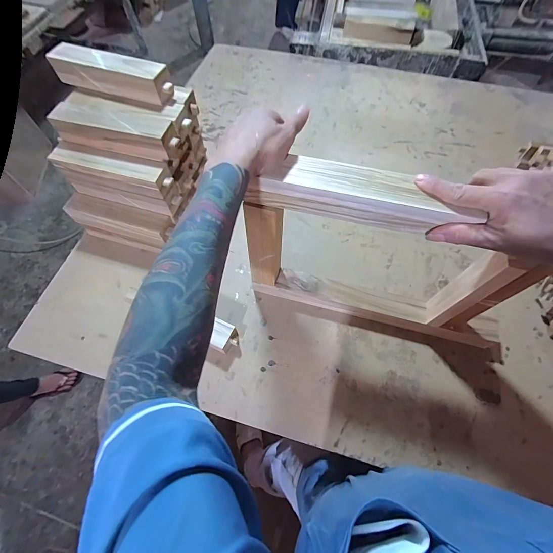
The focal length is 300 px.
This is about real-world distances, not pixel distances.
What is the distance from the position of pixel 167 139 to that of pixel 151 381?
435 millimetres

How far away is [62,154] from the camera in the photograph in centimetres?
53.4

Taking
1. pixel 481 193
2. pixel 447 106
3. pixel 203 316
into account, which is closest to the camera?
pixel 203 316

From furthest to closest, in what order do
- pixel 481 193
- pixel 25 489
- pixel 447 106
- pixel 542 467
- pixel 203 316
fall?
pixel 25 489 → pixel 447 106 → pixel 542 467 → pixel 481 193 → pixel 203 316

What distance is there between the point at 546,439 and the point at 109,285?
2.746 feet

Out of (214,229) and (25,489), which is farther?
(25,489)

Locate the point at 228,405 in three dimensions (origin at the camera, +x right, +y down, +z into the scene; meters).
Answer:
(-0.083, 0.223, 0.519)

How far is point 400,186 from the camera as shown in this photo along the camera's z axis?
1.076 feet

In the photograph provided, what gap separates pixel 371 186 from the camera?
32.9 cm

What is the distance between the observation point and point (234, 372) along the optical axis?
0.546m

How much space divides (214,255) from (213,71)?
0.957 m

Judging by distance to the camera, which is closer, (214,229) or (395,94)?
(214,229)

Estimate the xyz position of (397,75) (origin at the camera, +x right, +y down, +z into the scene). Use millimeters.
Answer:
(381, -635, 948)

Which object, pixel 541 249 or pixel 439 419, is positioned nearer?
pixel 541 249

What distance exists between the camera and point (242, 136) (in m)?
0.306

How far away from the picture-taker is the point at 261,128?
318 millimetres

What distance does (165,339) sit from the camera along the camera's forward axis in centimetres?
21.6

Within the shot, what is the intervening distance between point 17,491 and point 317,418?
4.431 feet

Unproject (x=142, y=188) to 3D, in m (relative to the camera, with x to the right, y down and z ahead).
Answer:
(-0.241, -0.157, 0.538)

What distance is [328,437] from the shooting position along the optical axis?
499mm

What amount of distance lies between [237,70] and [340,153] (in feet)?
1.530

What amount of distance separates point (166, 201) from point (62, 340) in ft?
1.069

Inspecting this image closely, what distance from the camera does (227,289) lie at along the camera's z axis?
625 millimetres
